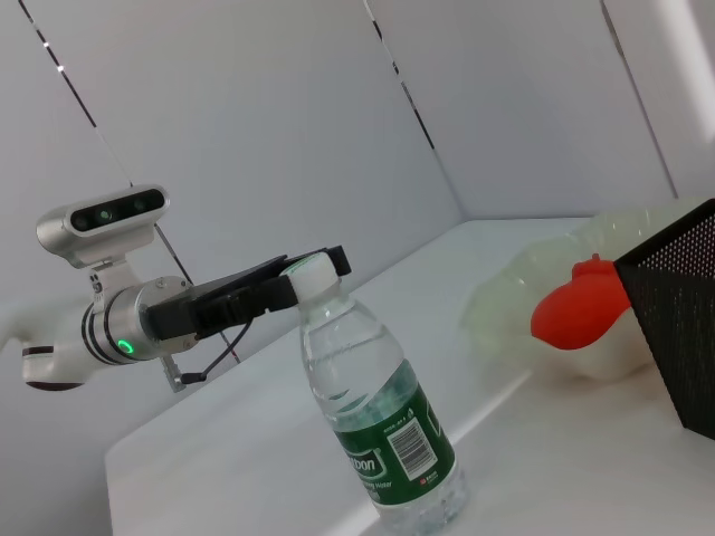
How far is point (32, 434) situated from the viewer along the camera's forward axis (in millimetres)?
834

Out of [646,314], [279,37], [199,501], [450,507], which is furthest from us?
[279,37]

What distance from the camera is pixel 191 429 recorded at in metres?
0.773

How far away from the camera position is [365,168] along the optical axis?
98.1 cm

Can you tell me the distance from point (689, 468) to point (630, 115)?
397 mm

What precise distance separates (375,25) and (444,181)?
9.65 inches

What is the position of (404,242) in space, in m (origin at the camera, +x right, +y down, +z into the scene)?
(0.060, -0.040, 1.016)

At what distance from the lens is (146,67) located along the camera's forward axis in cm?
85.7

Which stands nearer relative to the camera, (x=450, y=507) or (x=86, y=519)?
(x=450, y=507)

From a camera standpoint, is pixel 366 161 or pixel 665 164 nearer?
pixel 665 164

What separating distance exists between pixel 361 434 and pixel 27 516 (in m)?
0.645

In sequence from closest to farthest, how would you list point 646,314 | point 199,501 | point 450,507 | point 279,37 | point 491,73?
point 646,314, point 450,507, point 199,501, point 491,73, point 279,37

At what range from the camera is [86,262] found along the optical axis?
1.528 ft

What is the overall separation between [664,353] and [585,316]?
9.2cm

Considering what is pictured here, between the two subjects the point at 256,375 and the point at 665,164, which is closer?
the point at 665,164

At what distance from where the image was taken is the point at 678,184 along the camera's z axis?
2.130 ft

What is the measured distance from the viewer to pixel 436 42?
861 mm

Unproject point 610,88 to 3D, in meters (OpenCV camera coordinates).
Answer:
(0.237, -0.174, 0.658)

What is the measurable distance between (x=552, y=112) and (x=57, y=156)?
0.585m

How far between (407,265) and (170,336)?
57.5cm

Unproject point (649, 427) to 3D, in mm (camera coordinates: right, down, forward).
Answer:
(168, 94, 404)

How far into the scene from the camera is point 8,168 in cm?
80.8

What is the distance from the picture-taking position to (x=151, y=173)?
0.875 m
